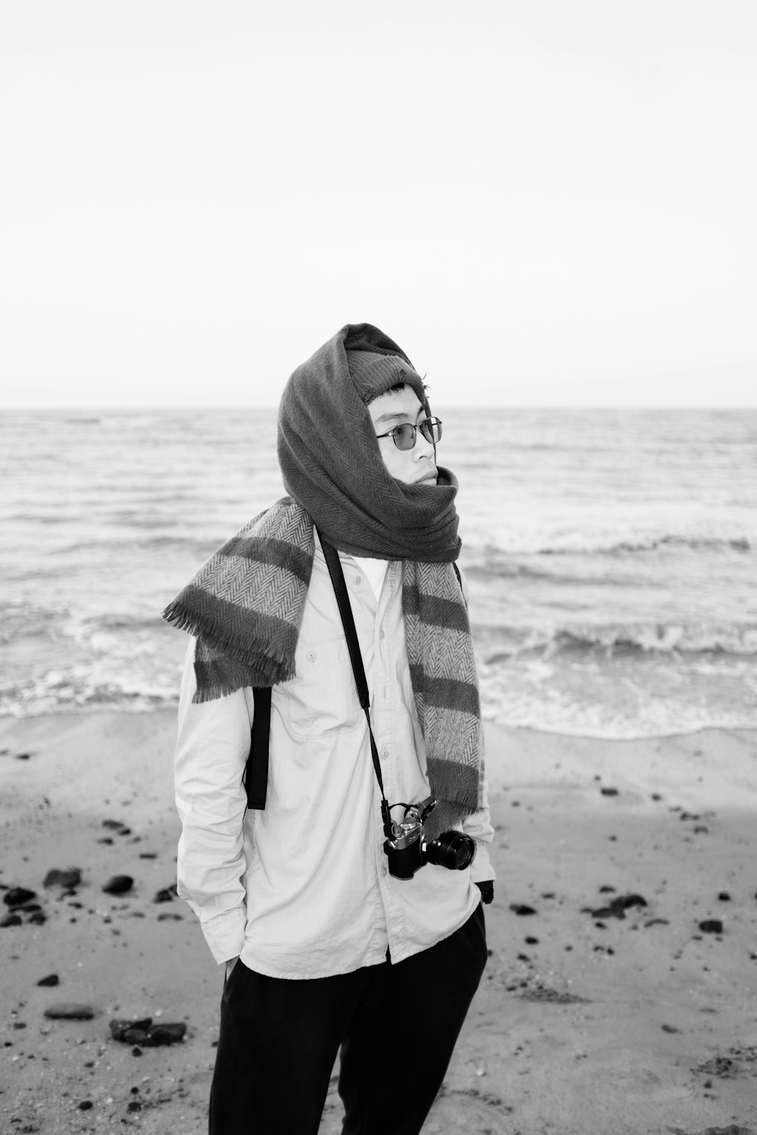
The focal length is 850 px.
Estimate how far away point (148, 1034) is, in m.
3.13
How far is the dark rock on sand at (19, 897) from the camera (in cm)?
397.7
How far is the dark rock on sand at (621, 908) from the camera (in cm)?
408.6
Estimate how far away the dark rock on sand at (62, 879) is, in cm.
418.8
